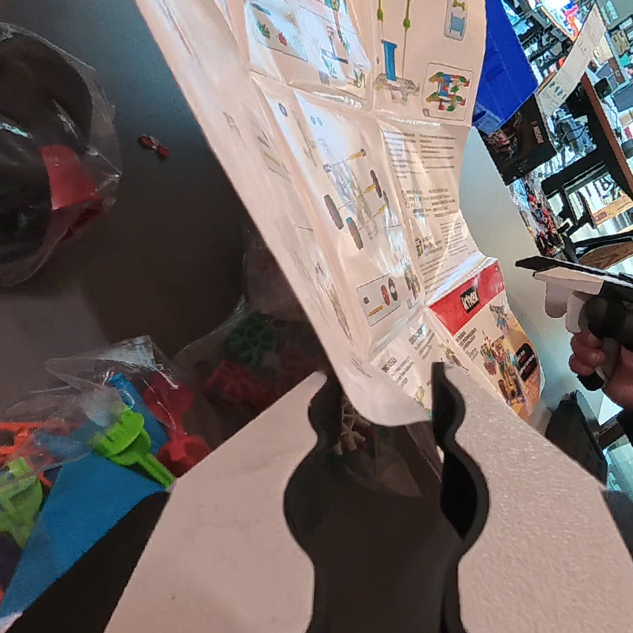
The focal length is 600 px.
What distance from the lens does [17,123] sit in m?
0.208

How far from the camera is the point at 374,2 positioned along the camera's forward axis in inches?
11.21

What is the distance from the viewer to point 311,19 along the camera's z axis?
0.710 ft

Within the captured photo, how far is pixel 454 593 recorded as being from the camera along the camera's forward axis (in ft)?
0.227

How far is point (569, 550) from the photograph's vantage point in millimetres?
74

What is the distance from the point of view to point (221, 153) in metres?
0.132

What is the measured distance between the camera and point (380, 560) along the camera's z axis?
29.1cm

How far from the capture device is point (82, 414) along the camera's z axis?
0.188 meters

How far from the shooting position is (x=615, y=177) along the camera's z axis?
2.768 m
